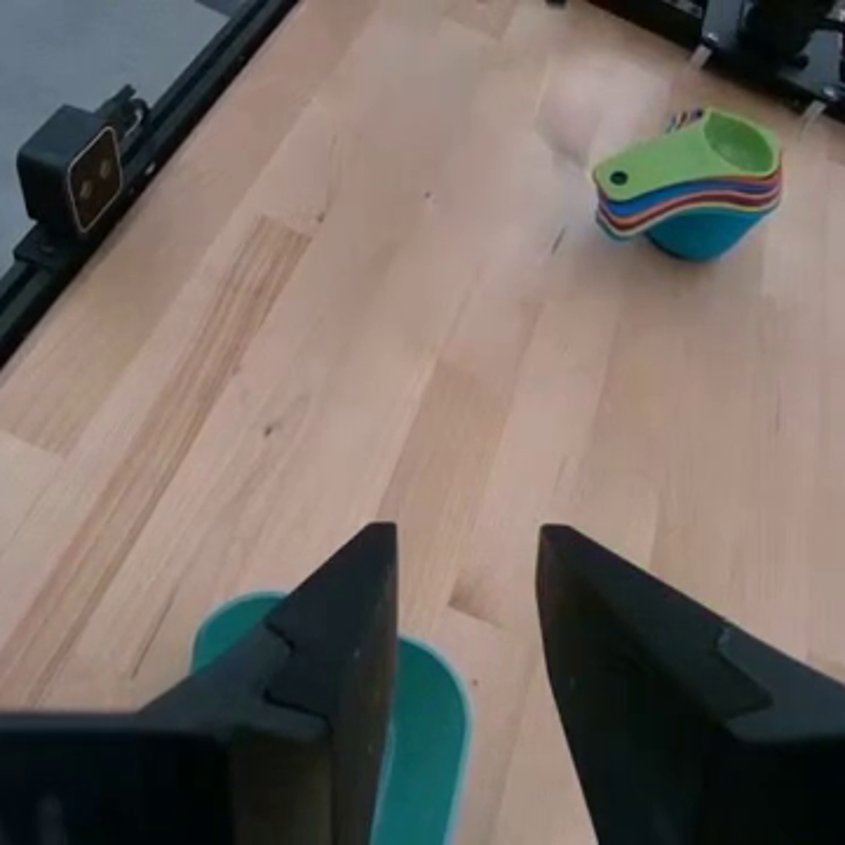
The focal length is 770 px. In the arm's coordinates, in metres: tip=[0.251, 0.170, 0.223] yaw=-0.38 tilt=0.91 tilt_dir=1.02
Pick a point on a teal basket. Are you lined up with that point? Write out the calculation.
Teal basket: at (426, 764)
Where the gripper would land if it went straight down: (291, 754)
Error right in the picture ≈ 0.046 m
Error up in the picture ≈ -0.007 m
Picture right, in the arm's axes = (cos(yaw), sin(yaw)) = (cos(-0.38), sin(-0.38)) = (0.929, -0.371)
Picture up, in the arm's axes = (-sin(yaw), cos(yaw)) = (0.371, 0.929)
Move = error right · picture right + error up · picture up = 0.046 · (0.929, -0.371) + (-0.007) · (0.371, 0.929) = (0.040, -0.024) m
Target = tip + move = (0.251, 0.170) + (0.040, -0.024) = (0.291, 0.146) m
Length of the move = √(0.040² + (-0.024)²) = 0.047 m
Lined up (within 0.02 m)? 0.047 ≥ 0.02, so no
